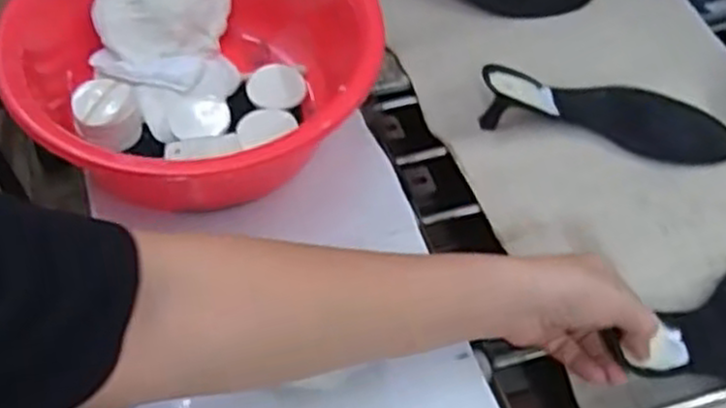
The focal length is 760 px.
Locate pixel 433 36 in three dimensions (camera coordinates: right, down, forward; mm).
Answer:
(67, -170, 778)

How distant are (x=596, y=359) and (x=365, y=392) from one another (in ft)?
0.53

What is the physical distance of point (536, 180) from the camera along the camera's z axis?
674 mm

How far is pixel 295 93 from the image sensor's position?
0.63 m

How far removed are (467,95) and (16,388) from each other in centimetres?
53.7

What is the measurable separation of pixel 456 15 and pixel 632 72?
17.8cm

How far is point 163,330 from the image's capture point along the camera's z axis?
1.204 ft

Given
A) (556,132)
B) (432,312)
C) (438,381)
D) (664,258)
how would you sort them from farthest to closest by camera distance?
(556,132) > (664,258) > (438,381) > (432,312)

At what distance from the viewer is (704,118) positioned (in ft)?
2.38

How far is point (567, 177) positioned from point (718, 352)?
0.569 feet

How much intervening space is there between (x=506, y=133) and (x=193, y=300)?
1.353ft

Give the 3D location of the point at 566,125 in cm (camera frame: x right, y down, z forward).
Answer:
(17.7, -7.1, 70.6)

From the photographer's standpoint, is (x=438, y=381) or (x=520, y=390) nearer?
(x=438, y=381)

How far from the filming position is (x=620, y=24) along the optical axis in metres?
0.80

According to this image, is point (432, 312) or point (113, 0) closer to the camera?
point (432, 312)

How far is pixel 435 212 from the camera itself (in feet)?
2.17

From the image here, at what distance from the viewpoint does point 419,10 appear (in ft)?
2.62

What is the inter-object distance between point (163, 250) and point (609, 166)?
43.5 cm

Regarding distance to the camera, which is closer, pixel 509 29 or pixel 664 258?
pixel 664 258

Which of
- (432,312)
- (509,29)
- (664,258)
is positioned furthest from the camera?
(509,29)

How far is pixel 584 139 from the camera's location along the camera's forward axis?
69.8 centimetres

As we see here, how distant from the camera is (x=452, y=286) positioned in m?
0.45

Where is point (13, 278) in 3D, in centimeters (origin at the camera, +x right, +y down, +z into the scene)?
(-13.4, 2.8, 27.6)
